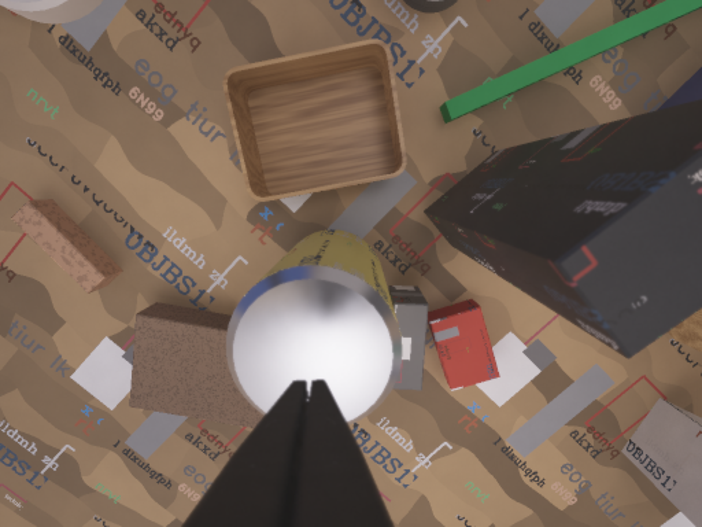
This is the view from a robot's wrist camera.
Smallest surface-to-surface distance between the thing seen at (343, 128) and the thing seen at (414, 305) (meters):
0.069
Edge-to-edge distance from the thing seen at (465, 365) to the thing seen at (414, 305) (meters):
0.006
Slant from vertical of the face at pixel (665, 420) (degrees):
0
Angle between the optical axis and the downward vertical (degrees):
11
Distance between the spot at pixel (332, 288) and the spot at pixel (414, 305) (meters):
0.096
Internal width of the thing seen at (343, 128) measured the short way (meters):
0.064
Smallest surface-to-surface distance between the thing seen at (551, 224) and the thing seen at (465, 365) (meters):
0.039
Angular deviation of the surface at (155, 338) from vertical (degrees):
90
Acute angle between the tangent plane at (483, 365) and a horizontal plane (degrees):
0
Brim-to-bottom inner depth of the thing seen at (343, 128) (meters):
0.039
